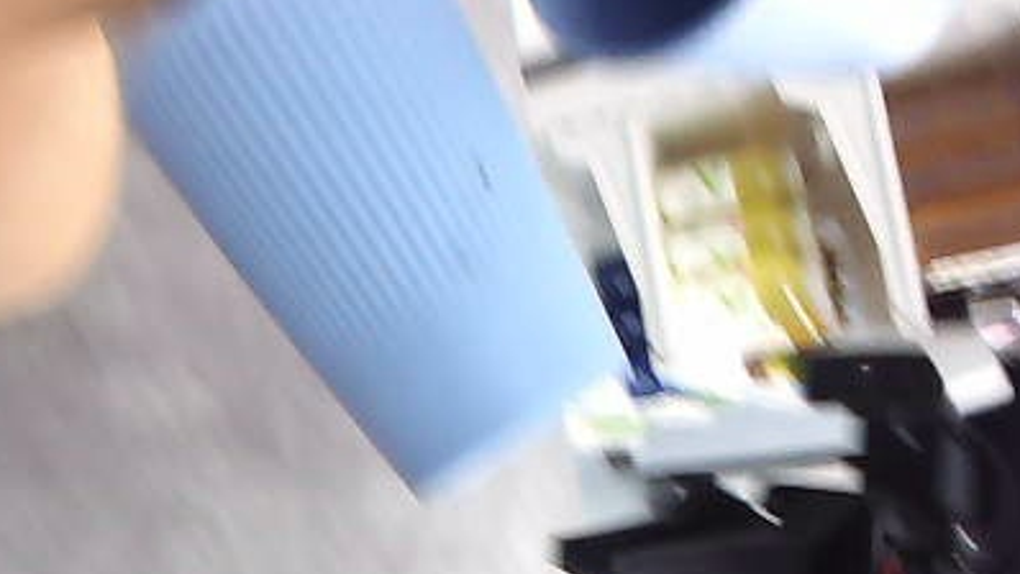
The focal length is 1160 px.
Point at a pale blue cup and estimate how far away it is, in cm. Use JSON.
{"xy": [311, 90], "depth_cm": 22.6}
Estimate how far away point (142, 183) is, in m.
0.414
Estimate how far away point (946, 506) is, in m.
0.338
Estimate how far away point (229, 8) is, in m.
0.220
